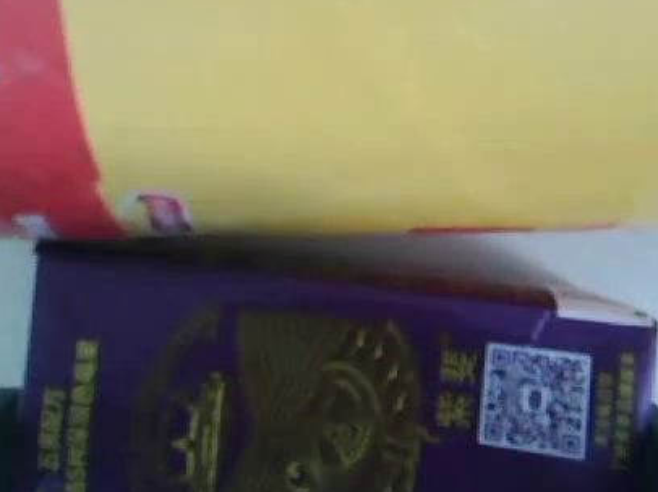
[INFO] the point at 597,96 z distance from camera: 7.6 cm
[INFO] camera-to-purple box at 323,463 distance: 10.6 cm
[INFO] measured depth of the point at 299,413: 10.7 cm
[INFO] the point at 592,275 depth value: 14.1 cm
